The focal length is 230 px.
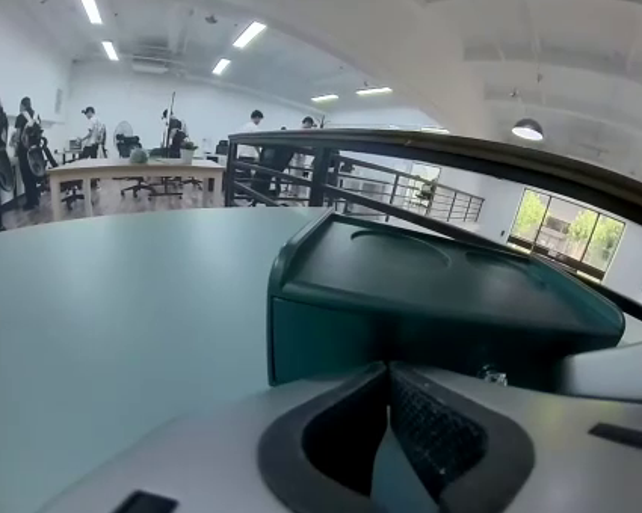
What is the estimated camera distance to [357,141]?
0.696 meters

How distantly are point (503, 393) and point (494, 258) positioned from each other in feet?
0.544

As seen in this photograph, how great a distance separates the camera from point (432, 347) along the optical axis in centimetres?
10.3

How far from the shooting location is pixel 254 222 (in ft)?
1.396

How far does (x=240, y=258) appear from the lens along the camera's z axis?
283mm

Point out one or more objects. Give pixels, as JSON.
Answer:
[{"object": "small metal knob", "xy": [497, 377]}]

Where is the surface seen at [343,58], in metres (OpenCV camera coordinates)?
(0.129, -2.291, 2.149)

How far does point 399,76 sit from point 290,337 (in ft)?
11.864

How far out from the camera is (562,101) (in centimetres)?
202.9

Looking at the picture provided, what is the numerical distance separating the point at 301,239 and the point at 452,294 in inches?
3.78

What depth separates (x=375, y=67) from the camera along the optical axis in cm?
230.8

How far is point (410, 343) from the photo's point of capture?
0.106m

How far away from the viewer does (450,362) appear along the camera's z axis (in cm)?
10.2

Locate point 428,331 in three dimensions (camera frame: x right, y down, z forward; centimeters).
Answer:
(5.3, 3.9, 10.4)

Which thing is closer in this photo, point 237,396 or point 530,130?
point 237,396

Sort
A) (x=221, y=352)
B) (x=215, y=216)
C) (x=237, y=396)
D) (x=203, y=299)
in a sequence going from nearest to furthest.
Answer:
(x=237, y=396), (x=221, y=352), (x=203, y=299), (x=215, y=216)

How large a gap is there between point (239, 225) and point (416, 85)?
367.0cm

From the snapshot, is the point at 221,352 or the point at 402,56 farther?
the point at 402,56
